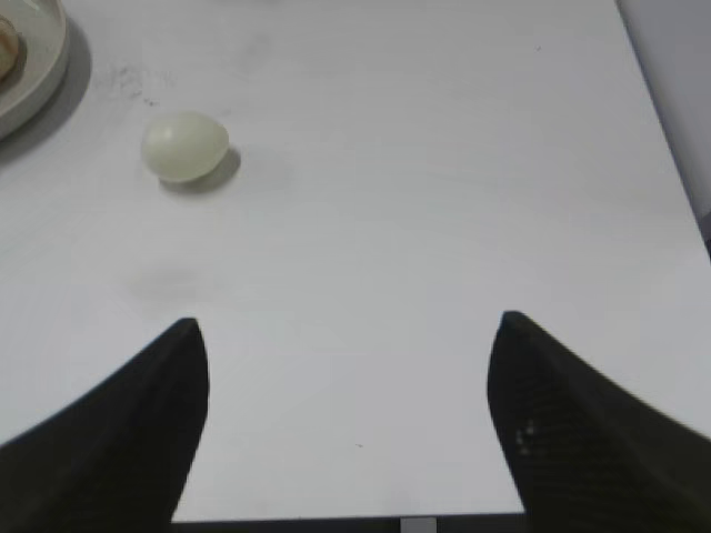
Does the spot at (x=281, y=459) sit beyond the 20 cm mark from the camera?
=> yes
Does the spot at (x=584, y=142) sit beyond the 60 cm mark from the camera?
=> no
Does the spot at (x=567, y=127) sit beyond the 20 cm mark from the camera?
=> yes
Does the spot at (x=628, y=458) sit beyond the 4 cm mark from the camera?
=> yes
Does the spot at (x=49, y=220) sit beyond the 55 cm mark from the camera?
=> no
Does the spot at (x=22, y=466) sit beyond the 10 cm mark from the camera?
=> no
